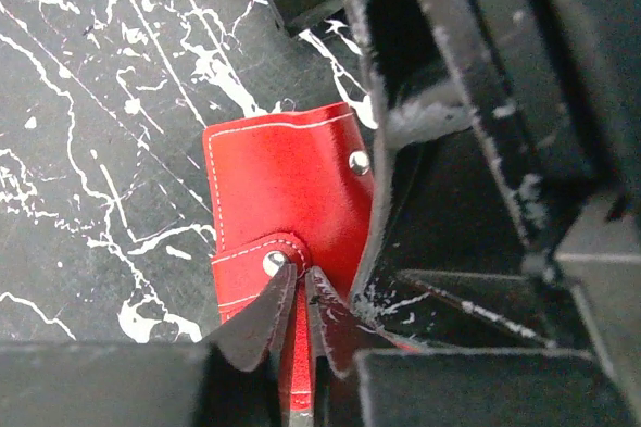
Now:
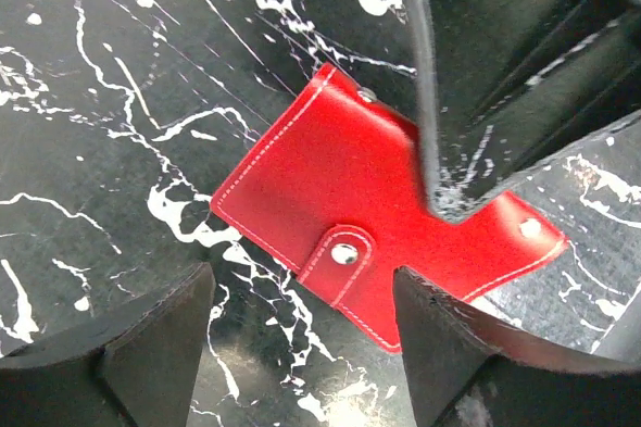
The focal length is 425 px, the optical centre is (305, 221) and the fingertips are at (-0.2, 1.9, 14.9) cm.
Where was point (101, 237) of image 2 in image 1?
[72, 345]
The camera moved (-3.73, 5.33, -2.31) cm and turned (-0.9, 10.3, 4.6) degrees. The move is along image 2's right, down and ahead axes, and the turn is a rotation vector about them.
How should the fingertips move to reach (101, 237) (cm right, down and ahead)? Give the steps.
Match in image 1: (72, 345)
Lens distortion: small
Without the rotation = (72, 345) rotated by (0.9, -10.3, -4.6) degrees = (-25, 377)
Shift in y = 377 - 237 = 140 px
Pixels from centre = 377 - 221 = 156 px
Depth = (focal length · move down - pixels from centre · move ahead) / shift = (425 · 5.33 - 156 · (-2.31)) / 140 = (2265.25 - (-360.36)) / 140 = 2625.61 / 140 = 18.8 cm
Right of the camera = (x - centre x) · depth / focal length = (101 - 305) · 18.8 / 425 = -9.0 cm
Down from the camera = (y - centre y) · depth / focal length = (237 - 221) · 18.8 / 425 = 0.7 cm
Offset = (right, down, depth) - fingertips = (-9.0, 0.7, 18.8) - (-0.2, 1.9, 14.9) = (-8.8, -1.2, 3.9) cm
Is that point where the fingertips would close? no
